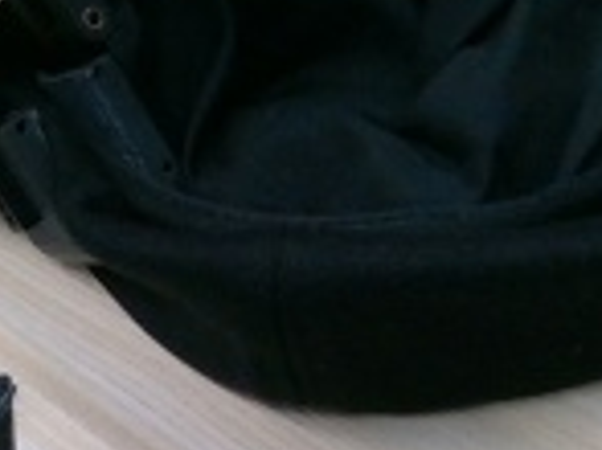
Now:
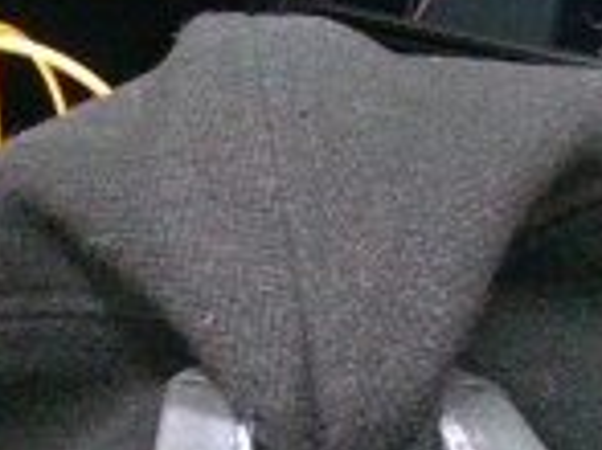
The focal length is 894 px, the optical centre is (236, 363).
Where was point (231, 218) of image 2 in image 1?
out of view
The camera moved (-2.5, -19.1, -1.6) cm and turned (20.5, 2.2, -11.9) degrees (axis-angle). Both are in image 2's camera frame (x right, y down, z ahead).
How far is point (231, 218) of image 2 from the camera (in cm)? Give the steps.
Same point in image 1: out of view, so can't triangulate
Depth ~ 9.6 cm
